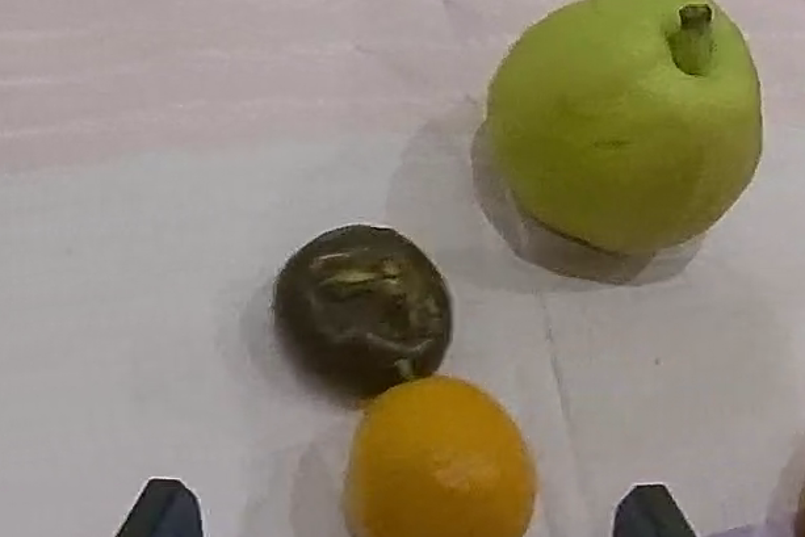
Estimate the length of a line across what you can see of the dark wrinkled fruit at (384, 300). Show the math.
Physical span ≈ 3.6 cm
Edge pixels: (285, 340), (442, 278)
Span in pixels = √((442 − 285)² + (340 − 278)²) = 169 px
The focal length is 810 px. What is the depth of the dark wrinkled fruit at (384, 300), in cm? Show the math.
Depth = focal length × physical span ÷ span in pixels = 810 × 3.6 ÷ 169 = 17.3 cm
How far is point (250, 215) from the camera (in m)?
0.195
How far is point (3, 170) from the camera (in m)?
0.193
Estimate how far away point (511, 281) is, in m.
0.194
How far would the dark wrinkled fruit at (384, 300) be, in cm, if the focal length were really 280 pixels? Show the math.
Depth = focal length × physical span ÷ span in pixels = 280 × 3.6 ÷ 169 = 6.0 cm
